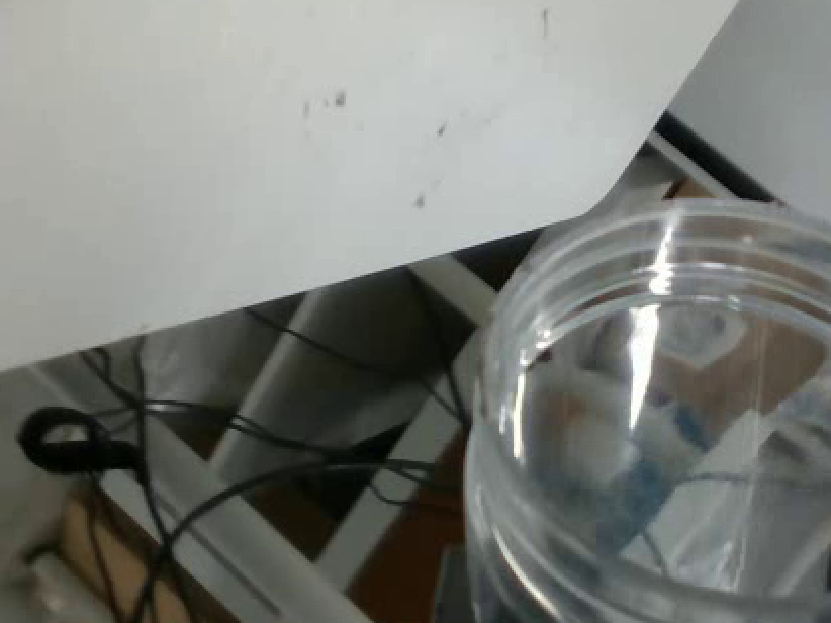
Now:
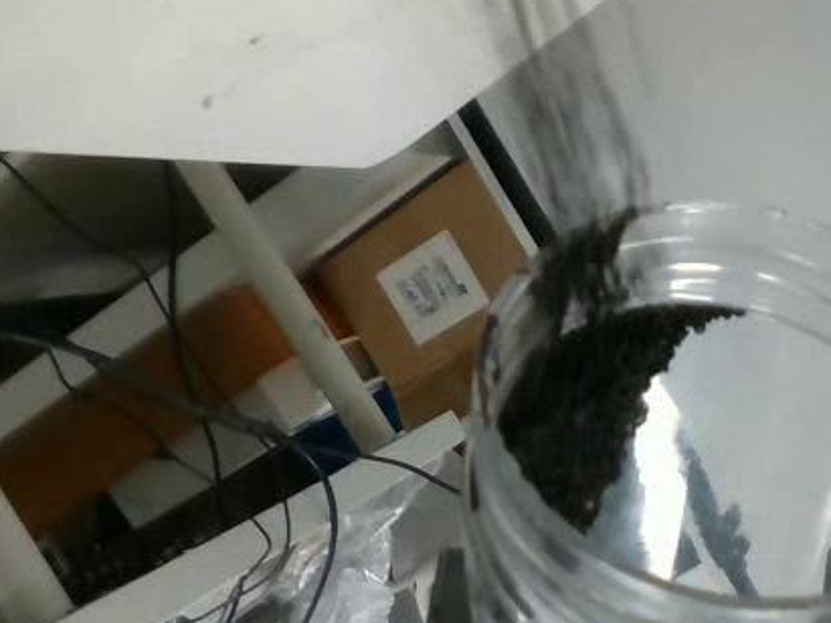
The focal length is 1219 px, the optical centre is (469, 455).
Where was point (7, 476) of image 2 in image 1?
[370, 603]
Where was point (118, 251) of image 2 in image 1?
[407, 376]
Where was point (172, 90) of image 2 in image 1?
[385, 199]
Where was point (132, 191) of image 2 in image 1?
[399, 317]
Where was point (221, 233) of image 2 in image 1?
[483, 324]
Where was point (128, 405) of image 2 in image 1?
[452, 507]
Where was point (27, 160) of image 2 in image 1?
[304, 322]
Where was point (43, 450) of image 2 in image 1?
[393, 570]
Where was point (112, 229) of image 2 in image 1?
[393, 358]
